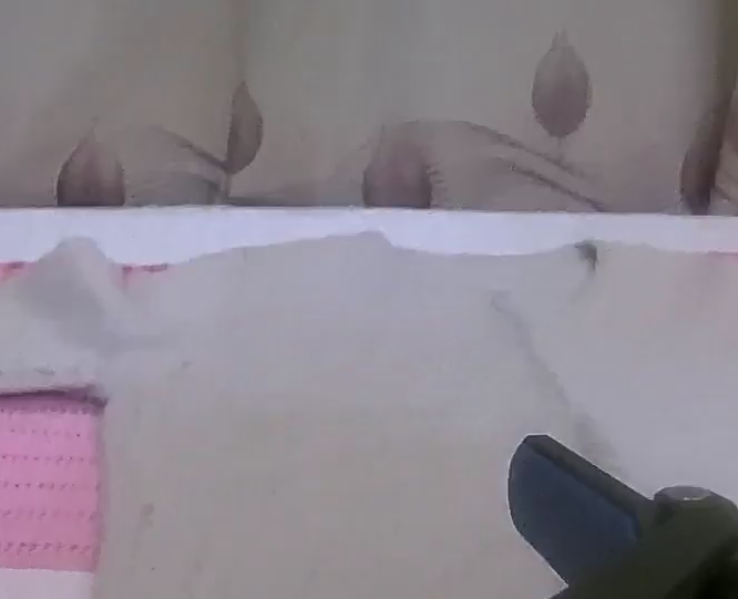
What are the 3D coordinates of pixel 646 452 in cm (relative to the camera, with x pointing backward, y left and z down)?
(-47.6, -16.8, 9.3)

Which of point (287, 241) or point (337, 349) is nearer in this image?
point (337, 349)

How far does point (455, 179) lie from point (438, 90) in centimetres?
8.1

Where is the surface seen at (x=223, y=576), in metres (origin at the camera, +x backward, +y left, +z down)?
(-0.370, 0.064, 0.130)

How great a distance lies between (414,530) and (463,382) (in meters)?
0.14

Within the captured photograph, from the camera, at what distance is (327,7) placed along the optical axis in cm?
63.1

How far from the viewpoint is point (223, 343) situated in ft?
1.77

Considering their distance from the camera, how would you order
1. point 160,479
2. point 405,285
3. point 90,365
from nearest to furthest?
point 160,479 → point 90,365 → point 405,285

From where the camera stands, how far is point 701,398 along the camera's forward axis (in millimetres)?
527

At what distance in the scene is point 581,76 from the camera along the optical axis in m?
0.68

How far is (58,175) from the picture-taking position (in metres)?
0.68

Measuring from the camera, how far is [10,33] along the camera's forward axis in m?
0.63

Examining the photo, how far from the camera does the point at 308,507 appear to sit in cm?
41.9

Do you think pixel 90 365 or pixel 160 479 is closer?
pixel 160 479

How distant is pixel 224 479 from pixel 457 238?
0.32 metres

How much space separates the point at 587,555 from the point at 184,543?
0.31 metres

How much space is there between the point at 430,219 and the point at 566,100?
0.16 meters

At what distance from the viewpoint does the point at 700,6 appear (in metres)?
0.65

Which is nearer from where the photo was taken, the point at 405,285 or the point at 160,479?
the point at 160,479

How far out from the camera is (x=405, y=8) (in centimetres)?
64.7

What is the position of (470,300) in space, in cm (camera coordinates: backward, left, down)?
(-59.8, -7.3, 0.1)

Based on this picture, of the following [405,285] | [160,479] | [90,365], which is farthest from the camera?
[405,285]

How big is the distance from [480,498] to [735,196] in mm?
425
